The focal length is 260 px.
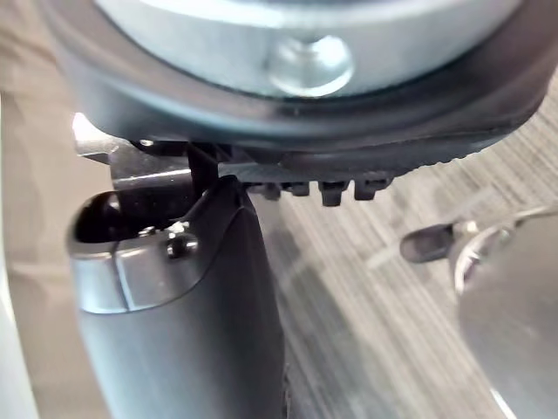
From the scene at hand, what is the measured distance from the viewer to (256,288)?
70 mm

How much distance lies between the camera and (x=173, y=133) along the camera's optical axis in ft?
0.184

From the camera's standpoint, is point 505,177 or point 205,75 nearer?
point 205,75

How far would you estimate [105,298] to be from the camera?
0.163 ft

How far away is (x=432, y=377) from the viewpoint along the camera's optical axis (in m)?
0.522

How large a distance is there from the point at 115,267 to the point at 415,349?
0.635 m

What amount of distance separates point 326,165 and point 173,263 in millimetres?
46

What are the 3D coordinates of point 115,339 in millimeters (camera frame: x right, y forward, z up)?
(-33, 51, -25)

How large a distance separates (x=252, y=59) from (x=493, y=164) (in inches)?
25.84

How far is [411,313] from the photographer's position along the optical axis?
0.549m

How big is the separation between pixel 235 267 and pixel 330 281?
60.0 cm

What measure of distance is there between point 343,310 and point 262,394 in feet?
1.923

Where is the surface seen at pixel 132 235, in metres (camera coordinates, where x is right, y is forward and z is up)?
(-0.036, 0.063, -0.005)

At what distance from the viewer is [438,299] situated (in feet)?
1.754

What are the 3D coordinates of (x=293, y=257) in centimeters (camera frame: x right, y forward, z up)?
(2.3, 67.8, -11.4)

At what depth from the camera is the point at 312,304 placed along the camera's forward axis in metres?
0.640

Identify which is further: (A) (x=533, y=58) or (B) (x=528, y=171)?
(B) (x=528, y=171)

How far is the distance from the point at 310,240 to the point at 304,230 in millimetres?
29

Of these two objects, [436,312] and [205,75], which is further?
[436,312]

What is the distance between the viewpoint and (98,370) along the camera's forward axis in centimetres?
5.6

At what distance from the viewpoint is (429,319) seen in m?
0.535
